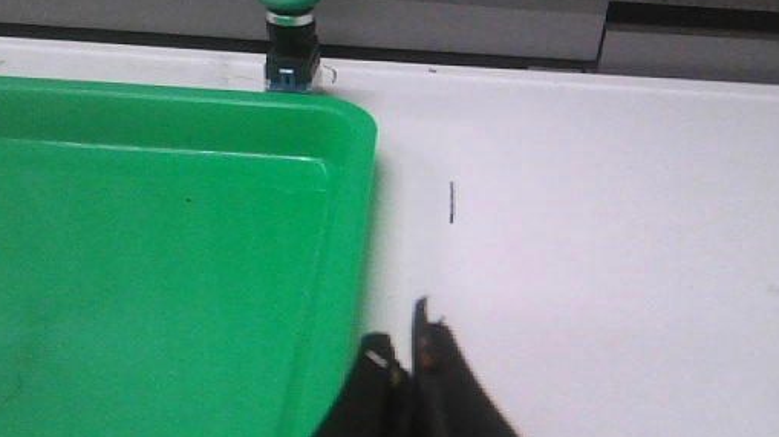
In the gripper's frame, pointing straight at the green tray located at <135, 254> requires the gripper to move down.
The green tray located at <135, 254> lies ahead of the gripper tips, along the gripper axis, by 22 centimeters.
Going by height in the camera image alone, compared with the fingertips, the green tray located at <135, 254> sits higher.
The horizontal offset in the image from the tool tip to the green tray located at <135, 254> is 12 centimeters left.
